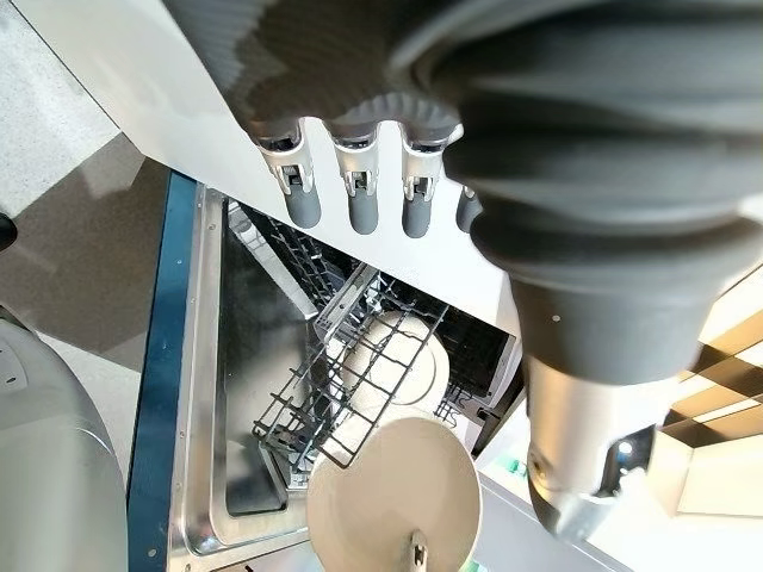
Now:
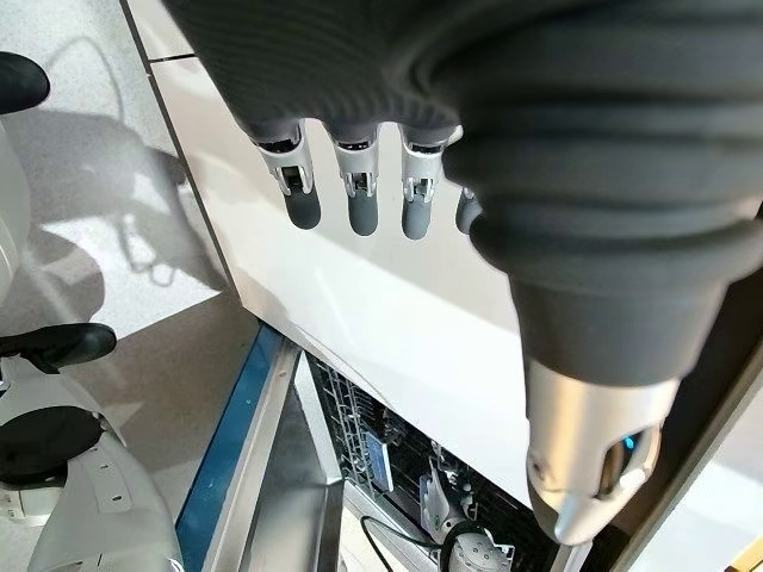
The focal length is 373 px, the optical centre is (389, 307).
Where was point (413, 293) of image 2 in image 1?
hidden
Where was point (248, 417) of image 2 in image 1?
[185, 276]
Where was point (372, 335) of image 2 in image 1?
hidden
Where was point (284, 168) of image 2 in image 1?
on the gripper
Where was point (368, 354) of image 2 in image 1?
hidden
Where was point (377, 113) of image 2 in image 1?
on the gripper
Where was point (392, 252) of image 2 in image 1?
hidden
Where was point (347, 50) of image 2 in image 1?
on the gripper
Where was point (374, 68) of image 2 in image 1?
on the gripper
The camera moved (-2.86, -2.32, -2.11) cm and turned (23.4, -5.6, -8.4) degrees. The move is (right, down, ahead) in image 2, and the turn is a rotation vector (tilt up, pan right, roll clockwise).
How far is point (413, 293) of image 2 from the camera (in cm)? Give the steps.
Same point in image 1: hidden, so can't triangulate
Estimated depth ≈ 37.0 cm
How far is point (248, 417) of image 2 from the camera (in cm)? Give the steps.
Same point in image 1: (185, 276)
Lens distortion: small
Without the rotation = (185, 276) rotated by (-23.4, 5.6, 8.4) degrees = (220, 403)
Disparity in x = 220 − 248 = -28 px
Pixels from centre = 220 − 389 = -169 px
Depth = (focal length × move right − pixels from centre × move ahead) ÷ disparity = (373 × (-2.86) − (-169) × (-2.11)) ÷ (-28) = (-1066.78 − 356.59) ÷ (-28) = -1423.37 ÷ (-28) = 50.8 cm
